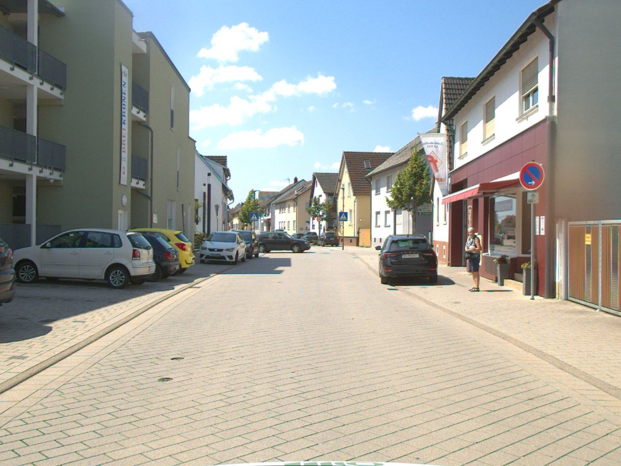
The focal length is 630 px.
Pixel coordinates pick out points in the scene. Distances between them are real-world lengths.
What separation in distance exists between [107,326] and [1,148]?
12.8m

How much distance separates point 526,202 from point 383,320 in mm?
8325

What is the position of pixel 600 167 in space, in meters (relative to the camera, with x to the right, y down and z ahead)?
(6.71, -1.46, 14.62)

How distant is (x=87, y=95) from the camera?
81.0ft

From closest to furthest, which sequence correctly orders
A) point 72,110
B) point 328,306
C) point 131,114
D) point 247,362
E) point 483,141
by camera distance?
1. point 247,362
2. point 328,306
3. point 483,141
4. point 72,110
5. point 131,114

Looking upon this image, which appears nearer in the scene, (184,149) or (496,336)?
(496,336)

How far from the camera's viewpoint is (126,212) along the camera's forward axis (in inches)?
1041

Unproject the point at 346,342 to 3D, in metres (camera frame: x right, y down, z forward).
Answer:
(0.48, 1.41, 8.47)

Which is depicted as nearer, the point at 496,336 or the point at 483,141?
the point at 496,336

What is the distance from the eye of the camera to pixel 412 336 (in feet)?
30.4

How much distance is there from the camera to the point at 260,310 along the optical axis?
39.3 feet

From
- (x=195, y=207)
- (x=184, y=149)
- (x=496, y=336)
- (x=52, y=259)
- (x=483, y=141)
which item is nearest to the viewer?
(x=496, y=336)

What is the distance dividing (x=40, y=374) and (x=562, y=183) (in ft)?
39.7

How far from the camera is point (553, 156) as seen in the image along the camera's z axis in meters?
14.5

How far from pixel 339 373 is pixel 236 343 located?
208 cm

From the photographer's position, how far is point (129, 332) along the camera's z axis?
30.6ft

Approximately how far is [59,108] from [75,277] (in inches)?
430

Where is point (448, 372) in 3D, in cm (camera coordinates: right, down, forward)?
(149, 145, 684)

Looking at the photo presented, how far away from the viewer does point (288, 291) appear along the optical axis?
15917mm

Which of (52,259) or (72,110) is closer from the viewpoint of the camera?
(52,259)

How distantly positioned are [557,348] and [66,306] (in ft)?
28.7

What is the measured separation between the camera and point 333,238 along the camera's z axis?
2598 inches

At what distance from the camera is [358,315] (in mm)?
11393
